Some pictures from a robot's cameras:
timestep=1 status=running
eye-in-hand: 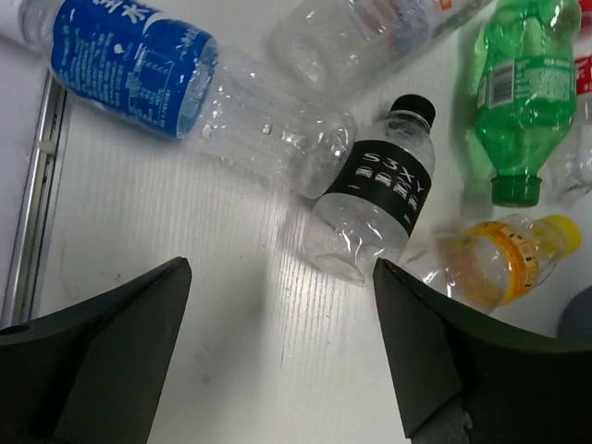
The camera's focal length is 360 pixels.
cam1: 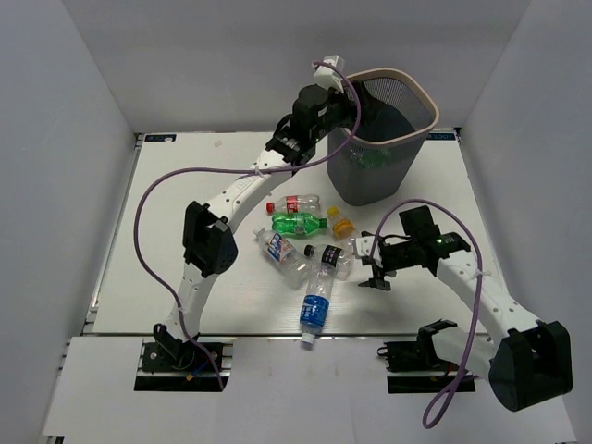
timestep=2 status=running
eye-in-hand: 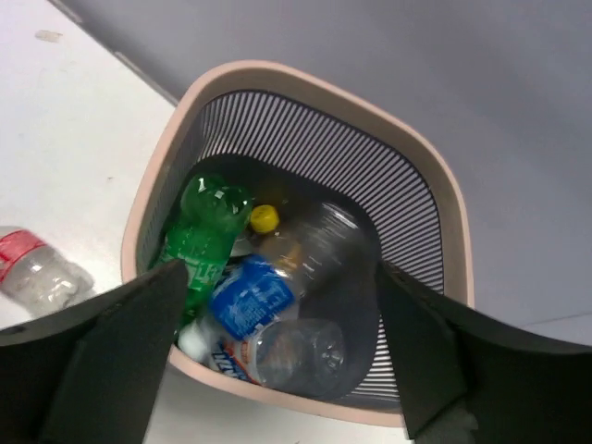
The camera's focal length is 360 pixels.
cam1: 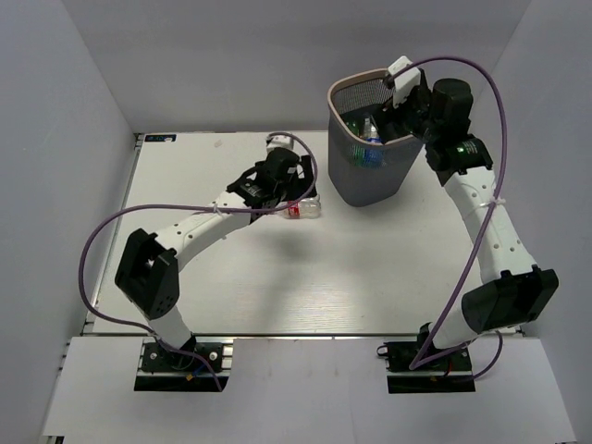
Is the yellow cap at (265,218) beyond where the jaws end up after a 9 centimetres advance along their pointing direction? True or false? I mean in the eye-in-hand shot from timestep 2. true
